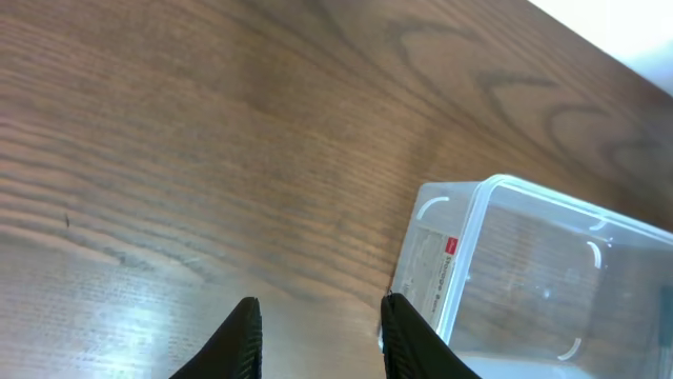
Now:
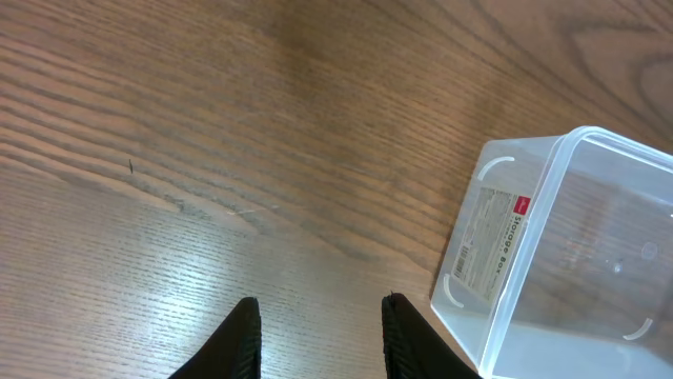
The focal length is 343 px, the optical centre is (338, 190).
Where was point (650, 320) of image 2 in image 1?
[579, 339]
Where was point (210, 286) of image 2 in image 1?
[153, 340]
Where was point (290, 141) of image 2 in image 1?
[236, 190]
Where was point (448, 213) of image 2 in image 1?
[391, 251]
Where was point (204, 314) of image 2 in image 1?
[146, 370]
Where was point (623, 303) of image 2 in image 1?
[554, 326]
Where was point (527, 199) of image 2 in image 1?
[455, 240]
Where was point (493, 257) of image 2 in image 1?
[430, 295]
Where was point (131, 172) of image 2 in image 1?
[68, 226]
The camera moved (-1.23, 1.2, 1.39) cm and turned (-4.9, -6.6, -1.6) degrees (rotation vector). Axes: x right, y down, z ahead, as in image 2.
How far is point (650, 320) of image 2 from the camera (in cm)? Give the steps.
Same point in image 1: (579, 339)
Lens distortion: small
Corrected for the turn = (579, 339) rotated by (4.9, 6.6, 1.6) degrees = (629, 325)
Parallax in x = 629 - 650 = -21 px
Pixels from centre = 629 - 338 = 291 px
Depth = (focal length * move right - pixels from centre * move ahead) / parallax = (343 * (-1.23) - 291 * 1.39) / (-21) = (-421.89 - 404.49) / (-21) = -826.38 / (-21) = 39.4 cm
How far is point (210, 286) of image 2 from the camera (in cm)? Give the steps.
Same point in image 1: (153, 340)
Lens distortion: small
Corrected for the turn = (153, 340) rotated by (4.9, 6.6, 1.6) degrees = (203, 295)
Parallax in y = 295 - 286 = 9 px, too small to triangulate
Depth by eye ≈ 26.7 cm
